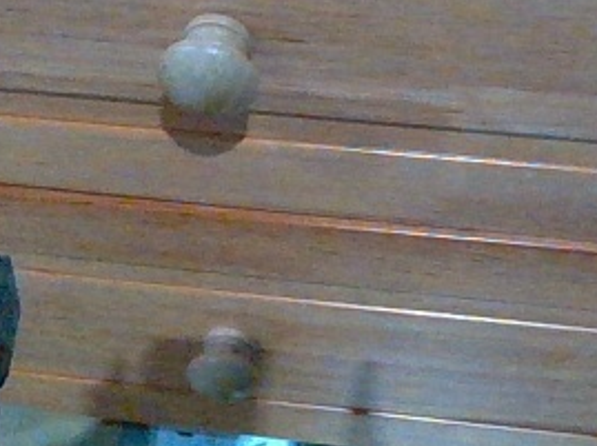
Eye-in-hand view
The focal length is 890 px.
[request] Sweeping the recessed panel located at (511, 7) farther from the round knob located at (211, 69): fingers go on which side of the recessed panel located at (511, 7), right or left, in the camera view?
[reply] left
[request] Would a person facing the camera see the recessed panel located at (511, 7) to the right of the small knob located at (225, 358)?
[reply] no
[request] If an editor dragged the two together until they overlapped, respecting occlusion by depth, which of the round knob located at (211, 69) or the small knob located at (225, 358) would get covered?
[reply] the small knob
